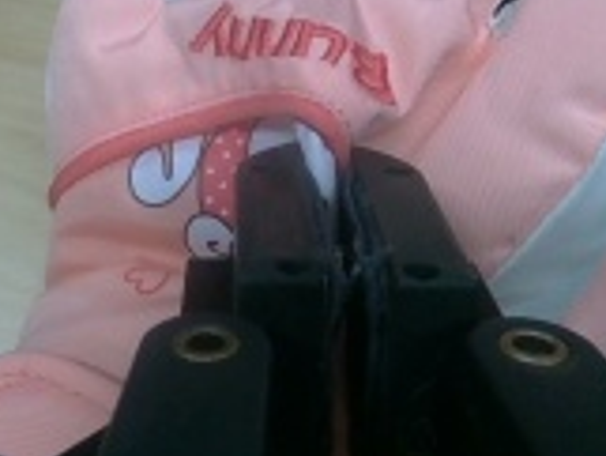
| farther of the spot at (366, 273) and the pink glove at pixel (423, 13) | the pink glove at pixel (423, 13) |
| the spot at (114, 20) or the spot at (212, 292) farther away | the spot at (114, 20) |
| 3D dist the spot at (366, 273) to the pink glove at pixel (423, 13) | 6.0 cm |
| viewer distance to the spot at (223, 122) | 12.7 cm |
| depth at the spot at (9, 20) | 38.0 cm |
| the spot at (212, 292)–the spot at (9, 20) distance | 33.6 cm |
